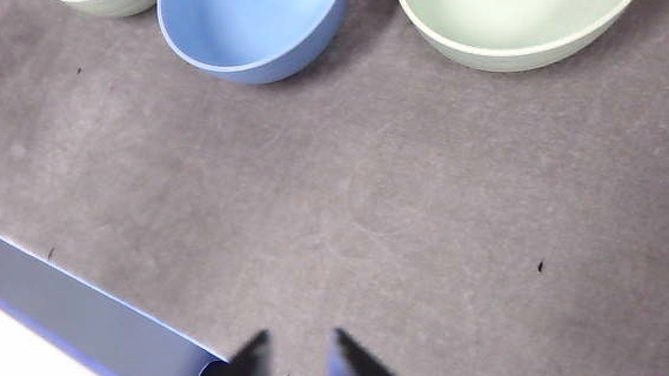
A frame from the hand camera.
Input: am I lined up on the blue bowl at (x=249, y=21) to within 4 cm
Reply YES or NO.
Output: NO
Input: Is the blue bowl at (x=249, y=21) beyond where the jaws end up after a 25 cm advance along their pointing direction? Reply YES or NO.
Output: YES
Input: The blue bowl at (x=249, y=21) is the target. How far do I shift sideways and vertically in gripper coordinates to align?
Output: left 3.8 cm, then up 8.1 cm
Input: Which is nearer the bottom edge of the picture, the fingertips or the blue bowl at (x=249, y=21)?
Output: the fingertips
